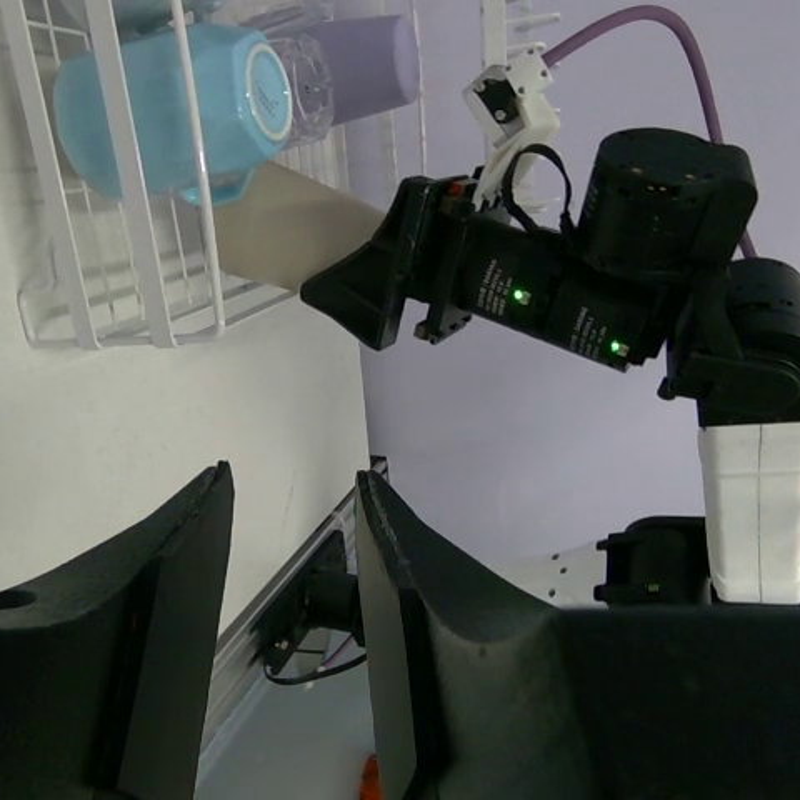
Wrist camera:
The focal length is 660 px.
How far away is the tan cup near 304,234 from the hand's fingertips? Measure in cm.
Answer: 31.6 cm
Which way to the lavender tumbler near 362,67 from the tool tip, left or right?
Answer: right
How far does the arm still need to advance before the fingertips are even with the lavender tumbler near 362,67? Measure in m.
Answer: 0.398 m
